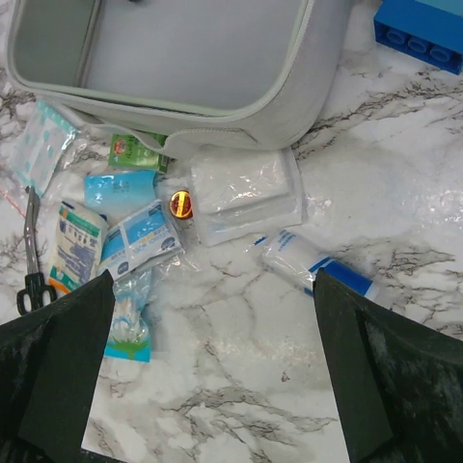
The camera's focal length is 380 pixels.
From fingertips to the blue brick at pixel <432, 34>, what's the distance, in millimeters? Answer in JSON.

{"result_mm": 216}

What's the left-right separation from the fingertips to the wipe packet at pixel <48, 135>, in millimeters? Answer in JSON. Count right as positive.

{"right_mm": -185}

If the gripper moves 180 mm in the direction it points, is it still short of the wipe packet at pixel <48, 135>, or not? Answer in JSON.

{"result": true}

